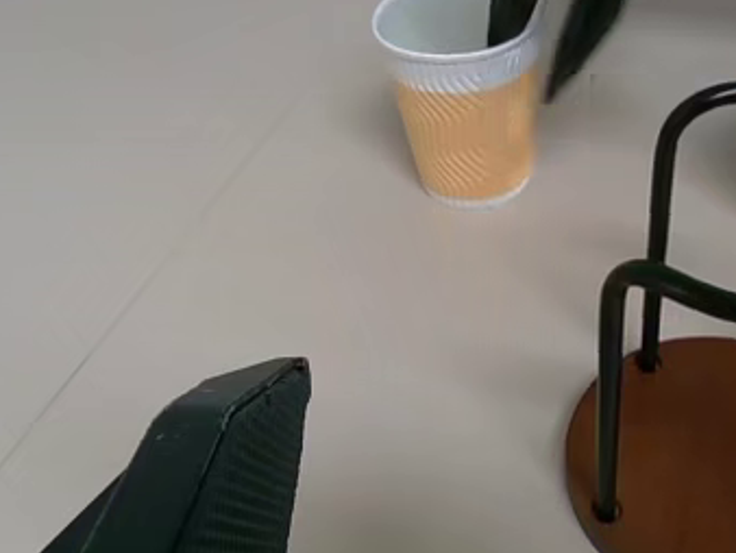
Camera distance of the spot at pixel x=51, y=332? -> 15.4 inches, roughly.
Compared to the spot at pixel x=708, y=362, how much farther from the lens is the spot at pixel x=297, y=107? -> It's 7.2 inches deeper.
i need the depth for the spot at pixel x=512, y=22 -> Its depth is about 13.6 inches.
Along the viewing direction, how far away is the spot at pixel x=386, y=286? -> I'd estimate 14.7 inches.
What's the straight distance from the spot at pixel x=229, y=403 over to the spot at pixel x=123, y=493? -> Roughly 0.6 inches in a straight line.
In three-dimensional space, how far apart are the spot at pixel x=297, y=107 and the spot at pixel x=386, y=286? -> Looks like 6.1 inches.
